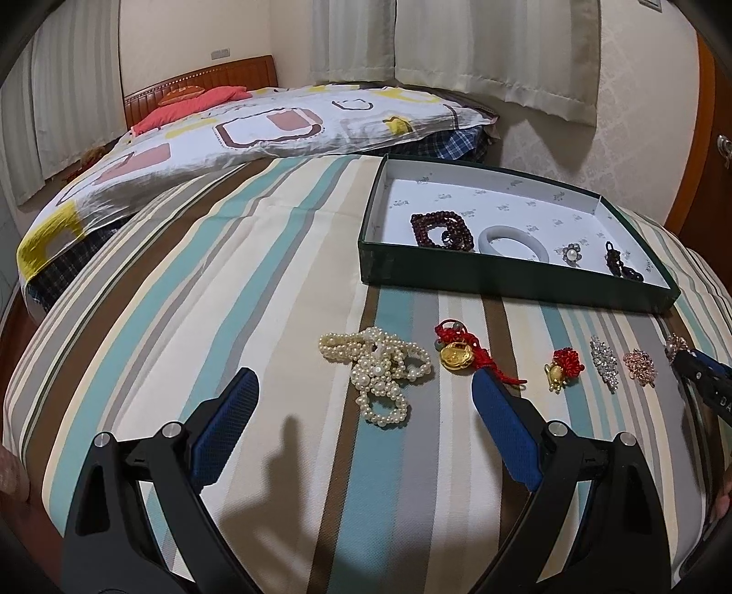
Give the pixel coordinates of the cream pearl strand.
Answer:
[378,370]

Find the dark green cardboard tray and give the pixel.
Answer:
[458, 274]

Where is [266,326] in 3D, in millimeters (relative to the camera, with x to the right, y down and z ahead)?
(-65, 20, 174)

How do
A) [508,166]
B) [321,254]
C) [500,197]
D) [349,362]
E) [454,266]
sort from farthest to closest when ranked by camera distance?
[508,166] > [500,197] > [321,254] > [454,266] > [349,362]

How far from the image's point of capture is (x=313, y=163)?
0.399 metres

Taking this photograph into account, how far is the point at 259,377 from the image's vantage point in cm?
14.7

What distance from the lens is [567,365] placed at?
13.3 cm

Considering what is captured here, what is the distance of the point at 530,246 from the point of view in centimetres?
23.5

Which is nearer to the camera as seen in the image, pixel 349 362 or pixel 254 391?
pixel 254 391

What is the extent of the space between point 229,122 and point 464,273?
0.722m

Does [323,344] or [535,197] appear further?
[535,197]

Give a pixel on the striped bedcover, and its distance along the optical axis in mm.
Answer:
[183, 297], 191 mm

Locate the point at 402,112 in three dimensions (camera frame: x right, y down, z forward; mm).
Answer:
(108, -532, 696)

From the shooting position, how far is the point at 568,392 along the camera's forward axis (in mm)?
132

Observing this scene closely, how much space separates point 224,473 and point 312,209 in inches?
9.88

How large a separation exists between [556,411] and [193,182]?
0.551 m

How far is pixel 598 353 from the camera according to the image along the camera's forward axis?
0.474 feet

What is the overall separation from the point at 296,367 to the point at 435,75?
3.798 feet

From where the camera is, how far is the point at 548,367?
0.470 ft

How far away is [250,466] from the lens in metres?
0.110
